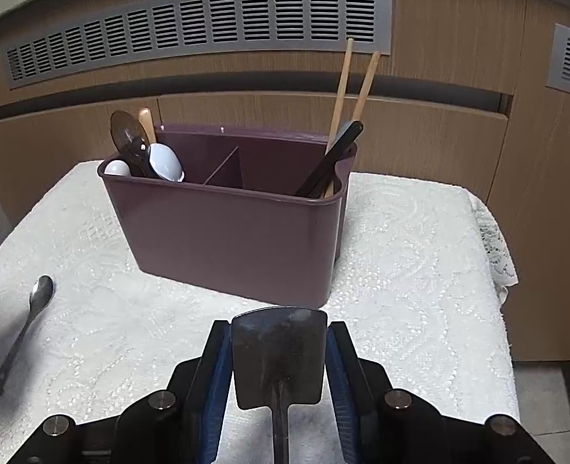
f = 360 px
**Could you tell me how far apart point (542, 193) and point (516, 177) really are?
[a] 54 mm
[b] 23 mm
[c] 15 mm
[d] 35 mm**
a

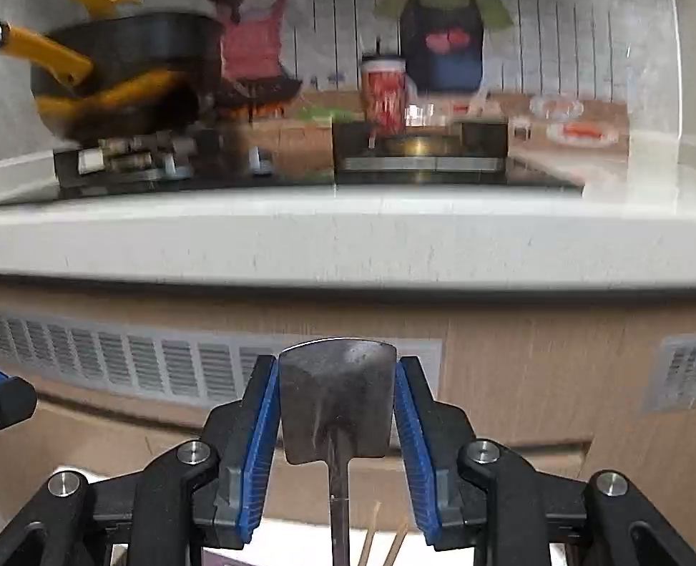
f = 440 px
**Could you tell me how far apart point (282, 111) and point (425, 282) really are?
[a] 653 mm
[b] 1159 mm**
a

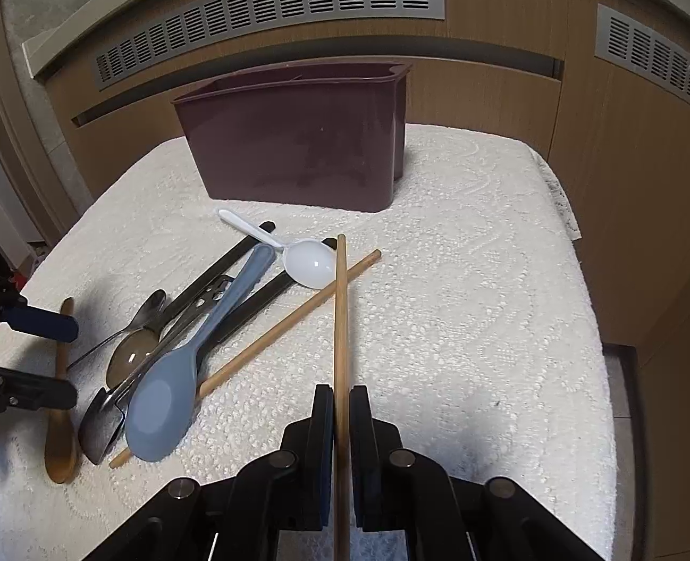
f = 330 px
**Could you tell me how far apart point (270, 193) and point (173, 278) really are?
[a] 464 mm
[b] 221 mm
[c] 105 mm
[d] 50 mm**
c

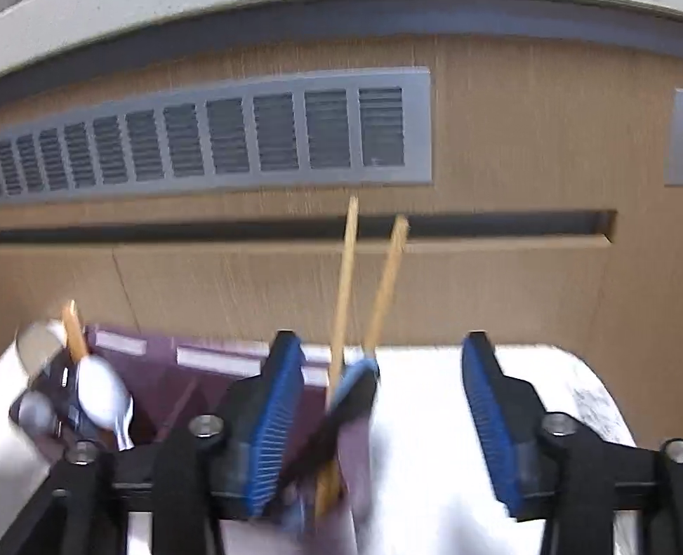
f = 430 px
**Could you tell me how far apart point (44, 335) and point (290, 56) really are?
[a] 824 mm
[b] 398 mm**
b

